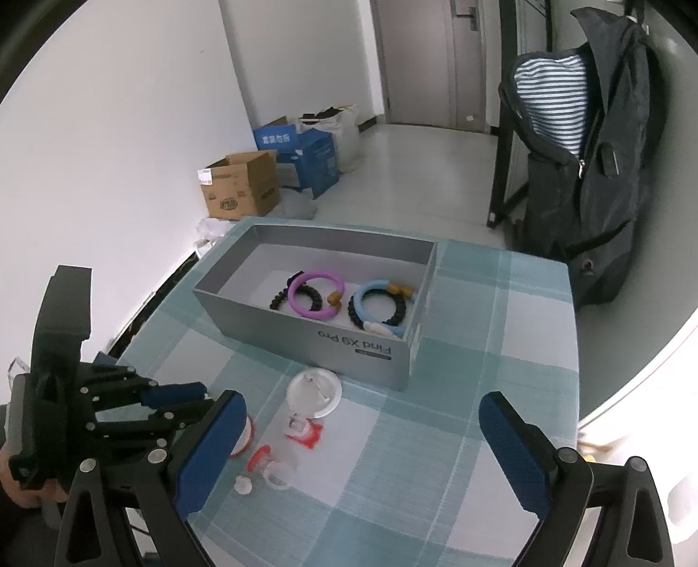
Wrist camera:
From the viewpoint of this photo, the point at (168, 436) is 5.6 inches away.
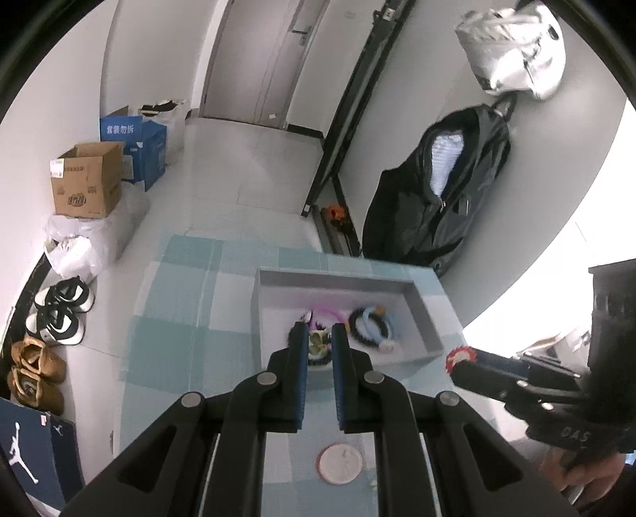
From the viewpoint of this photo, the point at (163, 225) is 32.4 inches away.
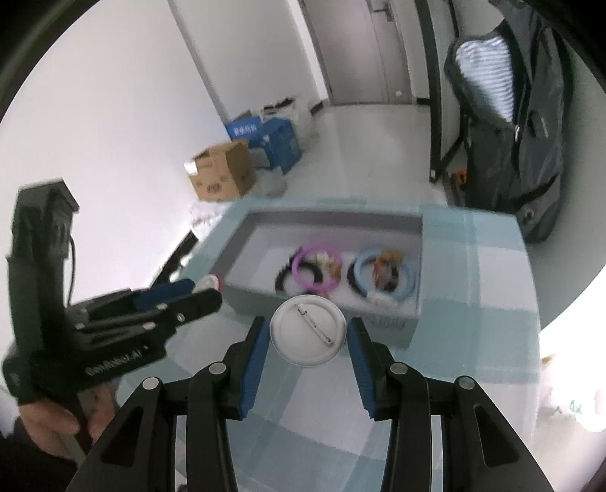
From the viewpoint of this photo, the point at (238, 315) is 9.3 inches away.
